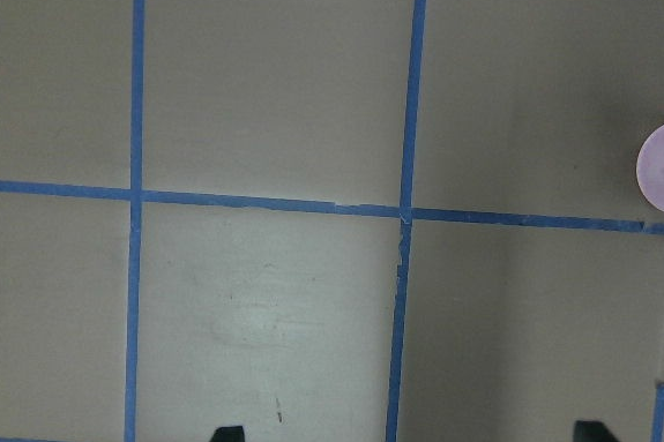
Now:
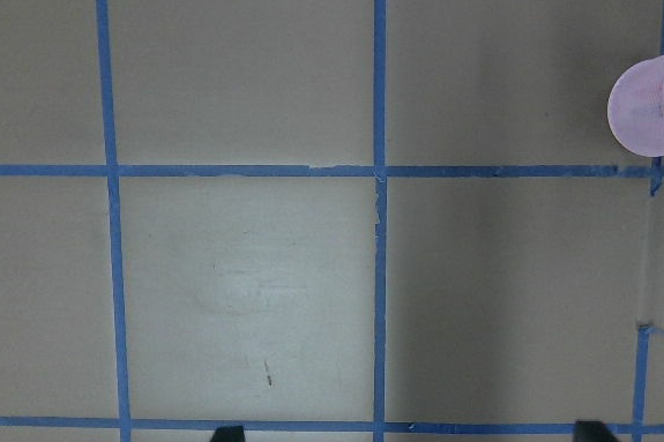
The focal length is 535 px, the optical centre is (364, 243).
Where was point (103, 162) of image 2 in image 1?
[127, 186]
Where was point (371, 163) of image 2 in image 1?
[397, 204]
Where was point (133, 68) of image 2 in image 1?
[165, 95]
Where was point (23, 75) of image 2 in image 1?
[54, 95]
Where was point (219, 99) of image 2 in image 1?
[250, 132]
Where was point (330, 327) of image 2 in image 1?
[345, 366]
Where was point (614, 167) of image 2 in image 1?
[641, 224]
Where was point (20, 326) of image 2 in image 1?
[29, 346]
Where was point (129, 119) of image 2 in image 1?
[158, 145]
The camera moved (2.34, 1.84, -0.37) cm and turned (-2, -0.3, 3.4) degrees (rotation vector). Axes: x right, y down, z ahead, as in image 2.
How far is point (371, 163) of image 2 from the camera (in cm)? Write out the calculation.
In image 1: (397, 204)
Lens distortion: small
Without the rotation = (397, 204) rotated by (2, 0.3, -3.4) degrees = (397, 183)
Shift in x = 397 − 371 = 26 px
Pixels from centre = 397 − 364 = 33 px
Depth = (focal length × move right − pixels from centre × move ahead) ÷ shift = (535 × 2.34 − 33 × (-0.37)) ÷ 26 = (1251.9 − (-12.21)) ÷ 26 = 1264.11 ÷ 26 = 48.6 cm
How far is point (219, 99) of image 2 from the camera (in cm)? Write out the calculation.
In image 1: (250, 132)
Lens distortion: small
Without the rotation = (250, 132) rotated by (2, 0.3, -3.4) degrees = (245, 119)
Shift in x = 245 − 219 = 26 px
Pixels from centre = 245 − 364 = -119 px
Depth = (focal length × move right − pixels from centre × move ahead) ÷ shift = (535 × 2.34 − (-119) × (-0.37)) ÷ 26 = (1251.9 − 44.03) ÷ 26 = 1207.87 ÷ 26 = 46.5 cm
